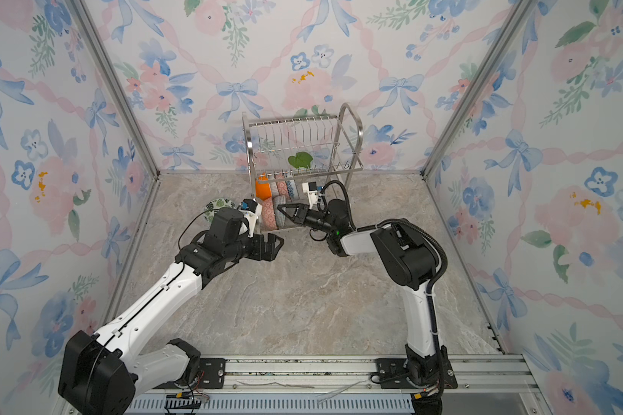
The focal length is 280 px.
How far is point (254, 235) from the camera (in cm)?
69.3
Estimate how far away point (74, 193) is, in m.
0.76
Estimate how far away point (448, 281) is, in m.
0.93
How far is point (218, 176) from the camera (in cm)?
122.2
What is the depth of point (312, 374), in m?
0.77
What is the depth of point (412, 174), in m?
1.24
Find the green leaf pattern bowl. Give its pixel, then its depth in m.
(211, 206), 1.060 m
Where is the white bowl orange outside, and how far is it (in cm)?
(264, 192), 100.9 cm
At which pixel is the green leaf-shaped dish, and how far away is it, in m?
(301, 159), 0.882 m
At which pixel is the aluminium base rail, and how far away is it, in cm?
(487, 376), 76.9 cm
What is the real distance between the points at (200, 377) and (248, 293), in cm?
25.7
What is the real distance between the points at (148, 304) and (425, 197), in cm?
108.4
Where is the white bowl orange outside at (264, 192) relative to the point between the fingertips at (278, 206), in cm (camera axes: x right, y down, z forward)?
-5.0, -4.9, 7.5
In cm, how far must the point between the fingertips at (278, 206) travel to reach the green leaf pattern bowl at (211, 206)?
27.9
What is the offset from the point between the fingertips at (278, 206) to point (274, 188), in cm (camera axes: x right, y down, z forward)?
-1.4, -6.3, 7.0
